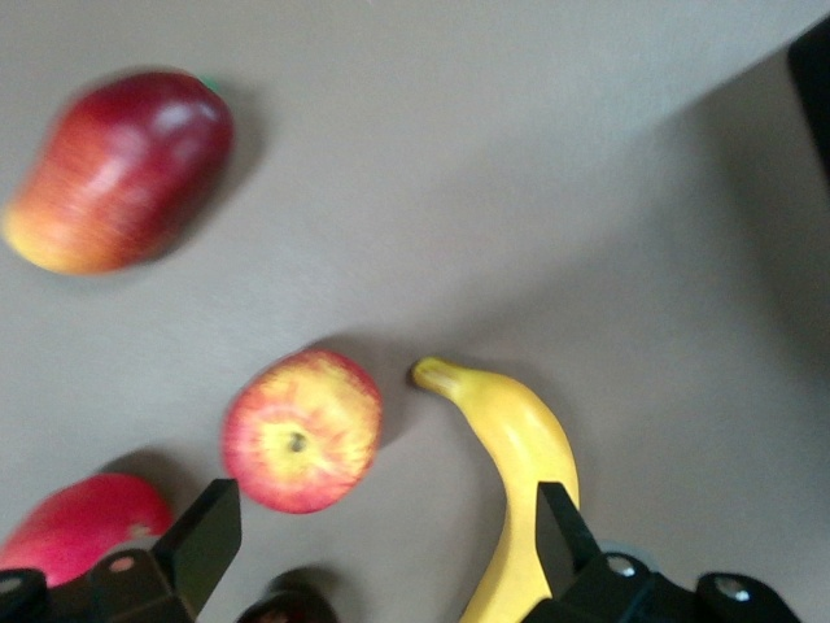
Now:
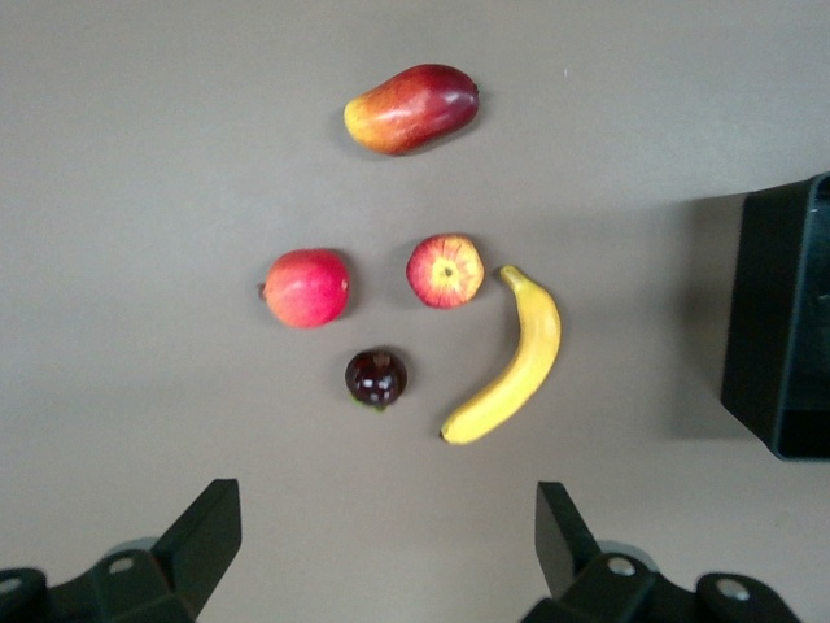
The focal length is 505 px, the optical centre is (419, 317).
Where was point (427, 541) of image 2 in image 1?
out of view
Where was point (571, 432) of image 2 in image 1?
hidden
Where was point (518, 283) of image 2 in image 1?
[452, 386]
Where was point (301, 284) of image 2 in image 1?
hidden
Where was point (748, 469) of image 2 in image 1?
out of view
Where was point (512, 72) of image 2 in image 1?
[278, 36]
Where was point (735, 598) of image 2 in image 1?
on the gripper
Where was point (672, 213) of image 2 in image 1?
[666, 143]
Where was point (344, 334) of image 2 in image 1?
hidden
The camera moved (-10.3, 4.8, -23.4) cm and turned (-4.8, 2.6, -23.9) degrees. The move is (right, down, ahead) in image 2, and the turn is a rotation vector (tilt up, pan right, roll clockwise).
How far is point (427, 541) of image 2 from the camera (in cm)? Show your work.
Match in image 1: out of view, so can't triangulate
Depth by eye ≈ 57.6 cm
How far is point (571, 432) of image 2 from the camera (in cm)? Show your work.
Match in image 1: hidden, so can't triangulate
Depth by eye ≈ 54.2 cm
